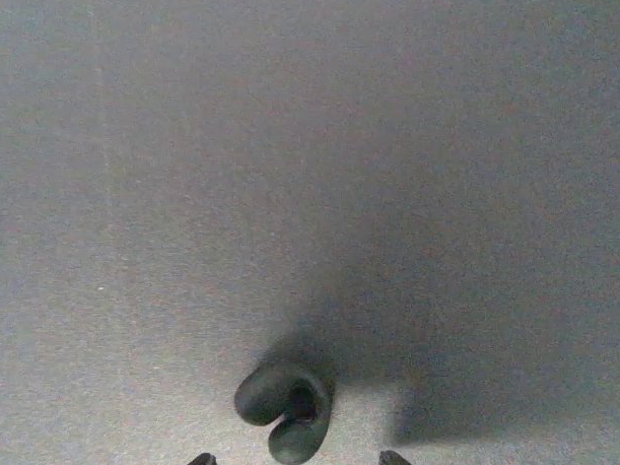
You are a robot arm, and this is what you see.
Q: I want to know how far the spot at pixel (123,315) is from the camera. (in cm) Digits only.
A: 13.3
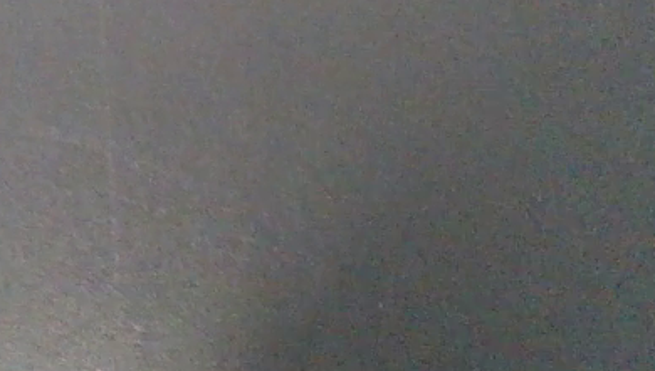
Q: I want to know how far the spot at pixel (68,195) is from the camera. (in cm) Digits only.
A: 15.0
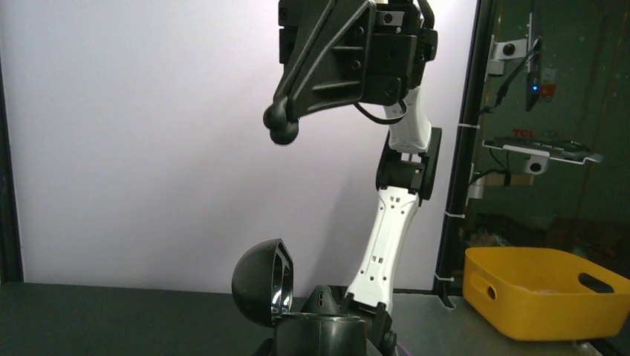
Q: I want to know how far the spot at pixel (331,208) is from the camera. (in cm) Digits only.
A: 75.8
